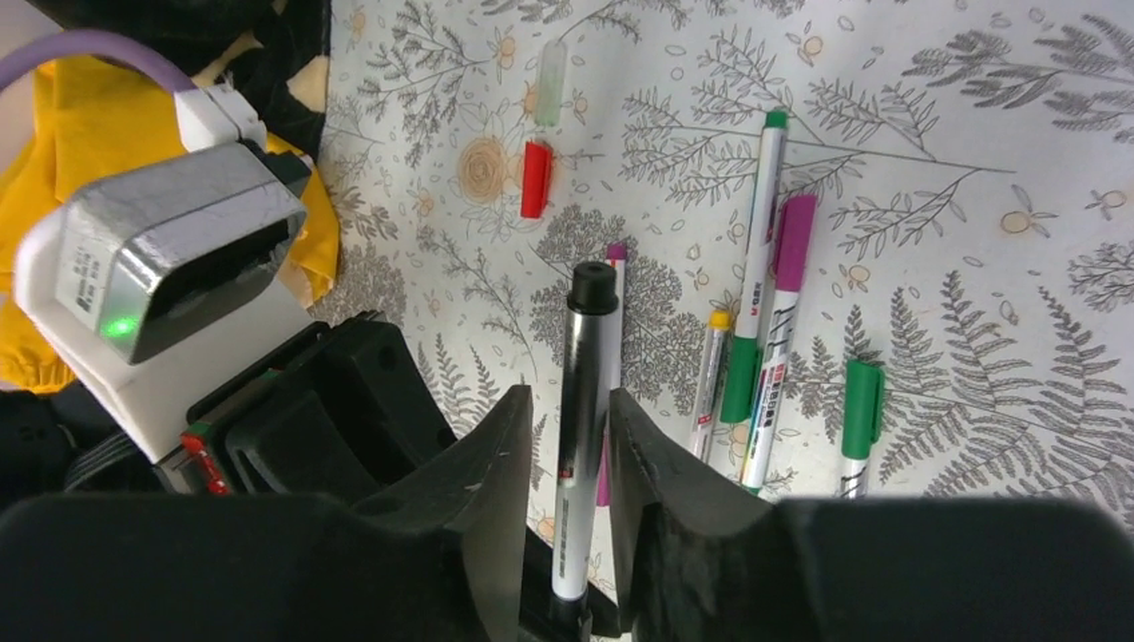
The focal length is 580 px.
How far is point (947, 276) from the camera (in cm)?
22.7
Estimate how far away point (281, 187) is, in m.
0.138
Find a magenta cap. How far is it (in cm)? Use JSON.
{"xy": [797, 221], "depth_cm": 24.6}
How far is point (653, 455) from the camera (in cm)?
9.6
